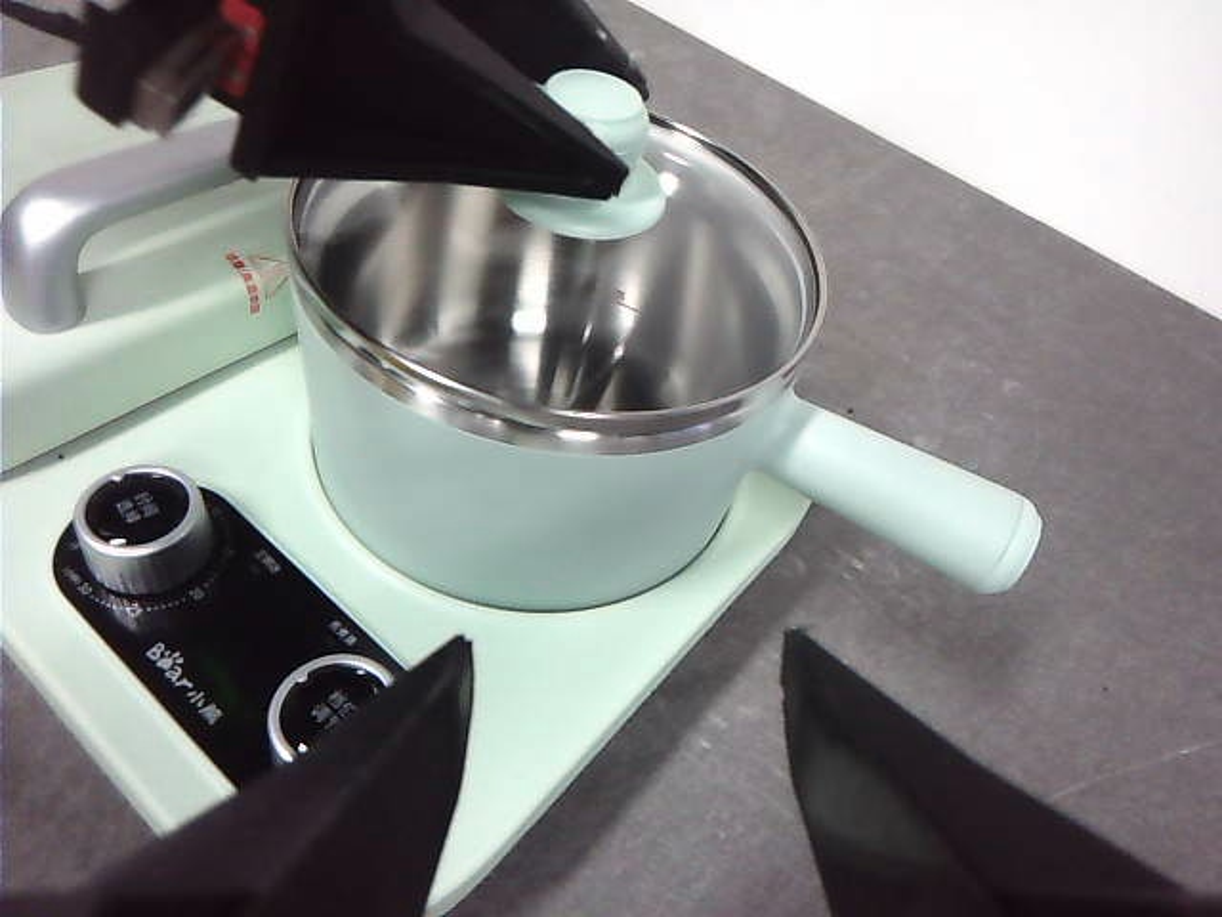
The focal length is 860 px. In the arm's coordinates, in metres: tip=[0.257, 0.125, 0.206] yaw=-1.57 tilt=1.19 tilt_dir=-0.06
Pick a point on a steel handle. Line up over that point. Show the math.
Steel handle: pixel (73, 201)
Spot straight below the gripper: below the picture
Gap right in the picture: about -0.156 m
Gap up in the picture: about 0.161 m
Picture right, in the arm's axes = (cos(yaw), sin(yaw)) = (cos(-1.57), sin(-1.57)) = (0.001, -1.000)
Picture up, in the arm's axes = (-sin(yaw), cos(yaw)) = (1.000, 0.001)
Move = gap right * picture right + gap up * picture up = -0.156 * (0.001, -1.000) + 0.161 * (1.000, 0.001) = (0.161, 0.156) m
Target = tip + move = (0.257, 0.125) + (0.161, 0.156) = (0.418, 0.281) m
Distance to move = sqrt(0.161^2 + 0.156^2) = 0.224 m
Lined up to begin with (within 0.02 m)? 0.224 >= 0.02, so no
